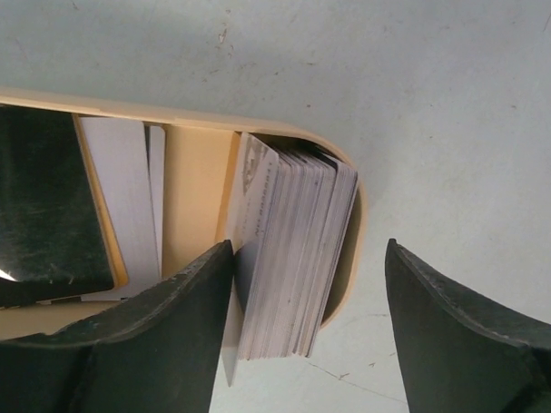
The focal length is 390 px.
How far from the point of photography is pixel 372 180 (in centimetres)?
21.2

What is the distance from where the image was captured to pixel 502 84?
0.677ft

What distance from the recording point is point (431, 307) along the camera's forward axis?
3.44 inches

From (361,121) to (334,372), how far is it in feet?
0.526

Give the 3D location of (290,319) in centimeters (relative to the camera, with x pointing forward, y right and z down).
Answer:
(15.6, 0.6, 4.5)

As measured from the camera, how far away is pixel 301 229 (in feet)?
0.464

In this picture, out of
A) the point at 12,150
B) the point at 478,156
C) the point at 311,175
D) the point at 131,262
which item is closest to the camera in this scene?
the point at 311,175

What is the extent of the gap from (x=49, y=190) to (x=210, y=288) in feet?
0.329

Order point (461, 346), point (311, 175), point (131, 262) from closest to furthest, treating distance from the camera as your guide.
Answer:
1. point (461, 346)
2. point (311, 175)
3. point (131, 262)

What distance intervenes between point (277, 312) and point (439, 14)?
16.5cm

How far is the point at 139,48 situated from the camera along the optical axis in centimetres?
17.5

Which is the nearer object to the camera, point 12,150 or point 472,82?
point 12,150

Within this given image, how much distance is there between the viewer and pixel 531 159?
0.736 feet

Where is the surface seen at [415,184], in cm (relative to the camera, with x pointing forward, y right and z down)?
(21.8, 8.0, -1.3)

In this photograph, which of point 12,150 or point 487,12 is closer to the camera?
point 12,150

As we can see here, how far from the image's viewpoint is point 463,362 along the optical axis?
0.228 feet

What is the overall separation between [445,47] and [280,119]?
0.309 feet

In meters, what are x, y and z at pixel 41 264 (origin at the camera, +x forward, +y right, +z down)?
(0.181, -0.102, 0.025)

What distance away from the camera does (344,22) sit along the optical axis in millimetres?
184

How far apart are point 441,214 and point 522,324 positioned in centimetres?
16.4

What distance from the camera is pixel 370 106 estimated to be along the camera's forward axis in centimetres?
19.9

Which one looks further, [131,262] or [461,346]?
[131,262]

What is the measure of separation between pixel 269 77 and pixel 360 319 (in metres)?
0.153
